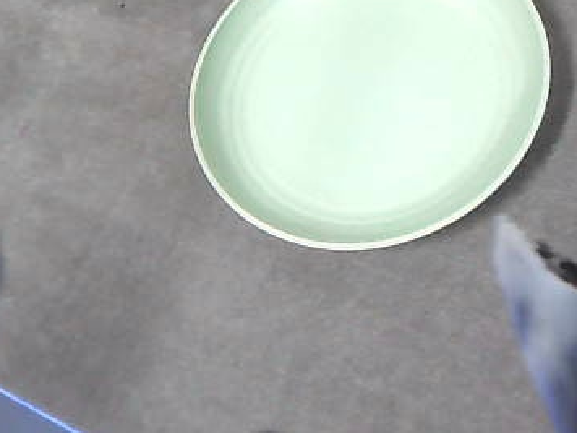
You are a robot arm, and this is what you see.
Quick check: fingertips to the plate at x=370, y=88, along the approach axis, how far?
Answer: Still 0.275m.
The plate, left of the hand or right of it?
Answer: Right, that's it.
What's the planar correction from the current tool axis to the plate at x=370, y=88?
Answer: Move the gripper 0.066m right and 0.066m down.
